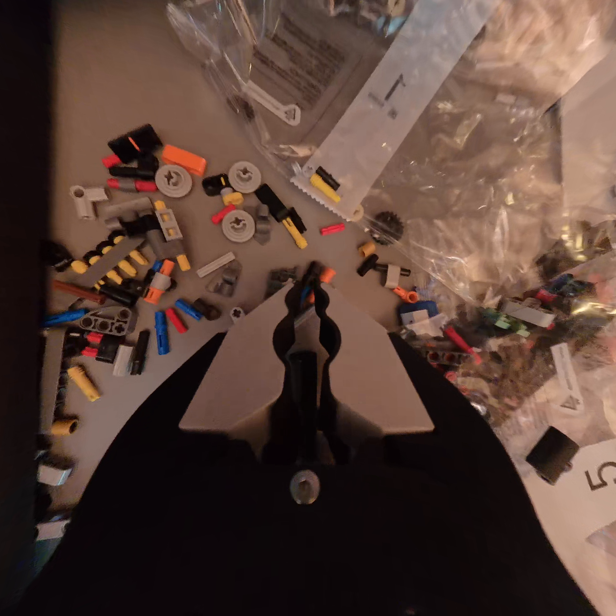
Input: How far is the spot at x=159, y=155 from me, looking through this camera, in cm? Return JSON.
Output: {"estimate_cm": 14.9}
Input: Can you tell if the spot at x=337, y=332 is closer to the camera than the spot at x=356, y=96? Return JSON.
Output: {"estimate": true}
Input: Pick the farther one: the spot at x=155, y=372 or the spot at x=445, y=158. Return JSON.
Output: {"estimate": "spot at x=445, y=158"}
Input: As seen in the photo, which lies farther from the camera: the spot at x=26, y=292 or the spot at x=467, y=139? Return JSON.
Output: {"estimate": "spot at x=467, y=139"}
